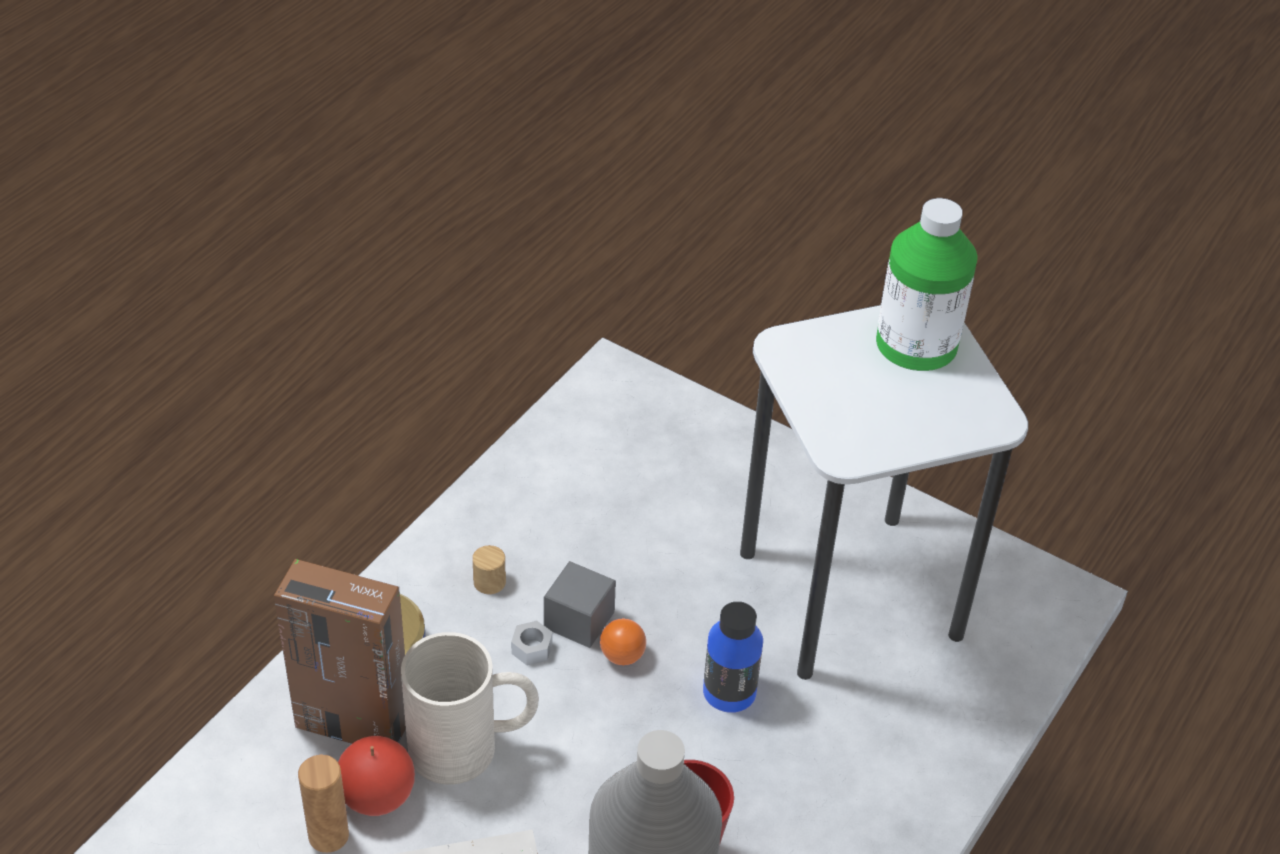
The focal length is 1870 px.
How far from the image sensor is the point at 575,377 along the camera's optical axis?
6.106ft

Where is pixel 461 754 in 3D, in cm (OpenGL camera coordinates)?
(-14.3, -26.2, -149.5)

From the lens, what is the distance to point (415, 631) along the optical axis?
1586mm

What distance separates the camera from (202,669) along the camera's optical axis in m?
2.37

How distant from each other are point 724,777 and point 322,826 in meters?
0.31

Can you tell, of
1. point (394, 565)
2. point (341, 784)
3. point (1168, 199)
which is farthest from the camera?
point (1168, 199)

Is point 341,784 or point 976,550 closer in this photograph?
point 341,784

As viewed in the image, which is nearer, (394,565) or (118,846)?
(118,846)

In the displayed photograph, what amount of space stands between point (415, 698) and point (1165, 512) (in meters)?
1.49

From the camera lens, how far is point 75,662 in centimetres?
236.9

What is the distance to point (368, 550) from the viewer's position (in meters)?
2.52

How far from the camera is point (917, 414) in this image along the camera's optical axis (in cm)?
146.6

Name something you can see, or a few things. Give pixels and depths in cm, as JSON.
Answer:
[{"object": "ball", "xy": [623, 641], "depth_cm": 158.6}, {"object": "nut", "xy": [531, 651], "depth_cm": 159.9}]

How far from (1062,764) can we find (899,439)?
1014mm

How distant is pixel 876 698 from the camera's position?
1.60m

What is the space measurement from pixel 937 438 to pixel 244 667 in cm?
121.7

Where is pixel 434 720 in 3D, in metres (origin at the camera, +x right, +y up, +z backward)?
(-0.161, -0.229, -1.460)

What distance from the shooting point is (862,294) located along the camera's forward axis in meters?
2.92
